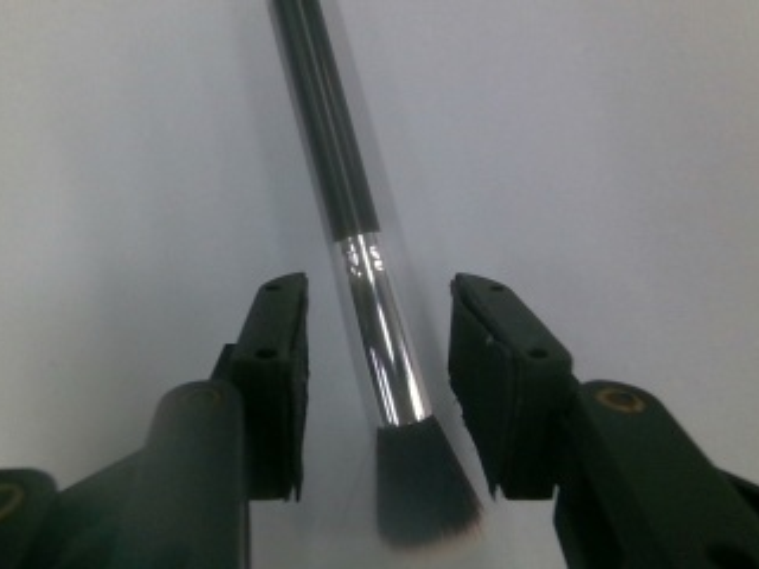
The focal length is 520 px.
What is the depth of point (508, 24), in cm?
13.2
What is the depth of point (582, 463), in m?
0.064
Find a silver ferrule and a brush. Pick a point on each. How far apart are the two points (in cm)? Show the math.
Silver ferrule: pixel (397, 385), depth ≈ 12.2 cm
Brush: pixel (430, 503), depth ≈ 12.9 cm
Difference across the image ≈ 3.3 cm
Depth difference = 12.9 - 12.2 = 0.7 cm
Total distance = √(difference across the image² + depth difference²) = √(3.3² + 0.7²) = 3.4 cm
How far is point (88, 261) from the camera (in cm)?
13.7
